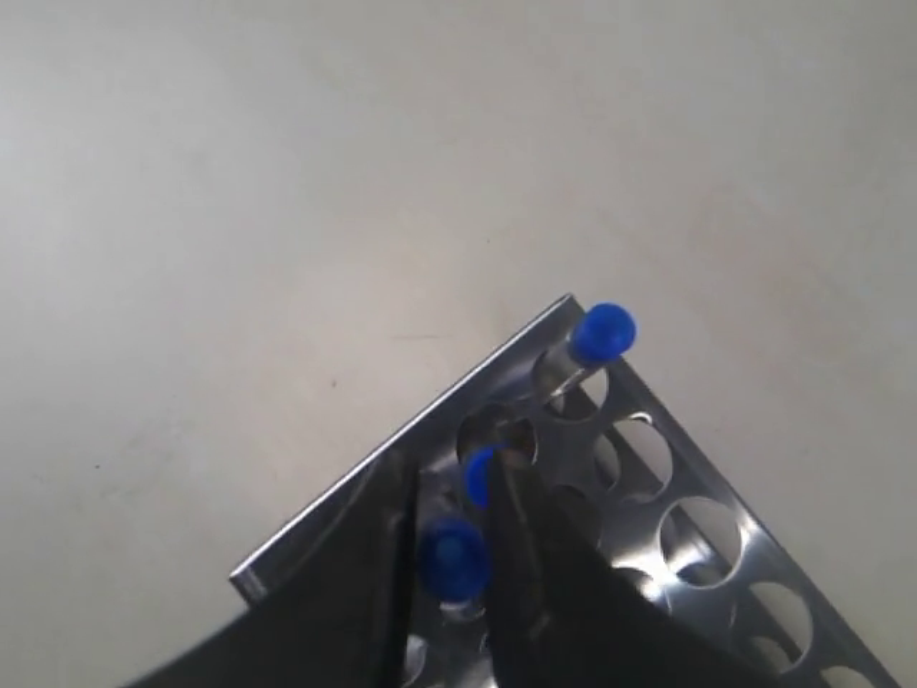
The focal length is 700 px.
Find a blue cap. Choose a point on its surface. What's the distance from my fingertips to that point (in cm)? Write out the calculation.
Where the fingertips would meet: at (453, 502), depth ≈ 12.0 cm
Blue cap: at (603, 336), depth ≈ 15.2 cm
Ahead = object depth − fingertip depth = 15.2 − 12.0 = 3.2 cm
Right of the fingertips ≈ 3.2 cm
Down from the fingertips ≈ -2.7 cm
Distance = √(ahead² + right² + down²) = √(3.2² + 3.2² + (-2.7)²) = 5.3 cm
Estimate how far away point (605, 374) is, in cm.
18.6
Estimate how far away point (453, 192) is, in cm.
27.9
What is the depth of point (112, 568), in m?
0.232
